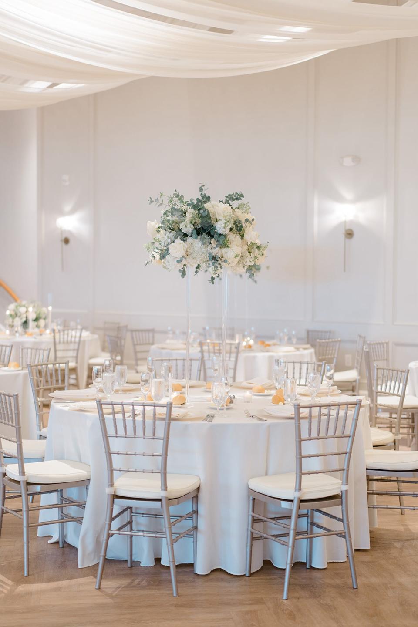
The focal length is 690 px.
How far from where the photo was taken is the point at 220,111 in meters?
9.30

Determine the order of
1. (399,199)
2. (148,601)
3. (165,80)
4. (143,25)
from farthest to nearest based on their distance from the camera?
(165,80), (399,199), (143,25), (148,601)

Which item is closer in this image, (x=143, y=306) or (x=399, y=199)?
(x=399, y=199)

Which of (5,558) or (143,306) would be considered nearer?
(5,558)

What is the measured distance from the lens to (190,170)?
9.59m

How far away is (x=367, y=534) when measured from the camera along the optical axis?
400cm

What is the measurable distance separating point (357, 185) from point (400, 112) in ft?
3.21

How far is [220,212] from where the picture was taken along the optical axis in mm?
4066

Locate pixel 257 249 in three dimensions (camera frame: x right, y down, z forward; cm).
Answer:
(30, -40, 427)

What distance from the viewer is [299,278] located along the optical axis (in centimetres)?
892

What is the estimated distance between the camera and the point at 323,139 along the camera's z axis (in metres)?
8.73

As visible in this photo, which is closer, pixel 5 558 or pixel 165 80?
pixel 5 558

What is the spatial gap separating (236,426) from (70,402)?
3.55 ft

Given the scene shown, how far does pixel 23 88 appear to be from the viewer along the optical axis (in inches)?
189

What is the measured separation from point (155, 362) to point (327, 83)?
529cm

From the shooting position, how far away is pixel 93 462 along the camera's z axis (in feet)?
12.3

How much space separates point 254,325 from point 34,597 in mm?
6074

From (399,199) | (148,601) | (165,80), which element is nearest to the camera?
(148,601)

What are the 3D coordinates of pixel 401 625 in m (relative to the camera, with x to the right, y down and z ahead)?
(0.88, 1.42, 3.12)

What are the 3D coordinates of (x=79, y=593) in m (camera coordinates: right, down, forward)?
(-0.65, 1.41, 3.44)

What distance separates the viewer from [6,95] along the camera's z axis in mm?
4852

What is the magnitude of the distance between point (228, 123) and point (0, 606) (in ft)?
23.9

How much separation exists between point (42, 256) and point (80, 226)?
0.85 meters
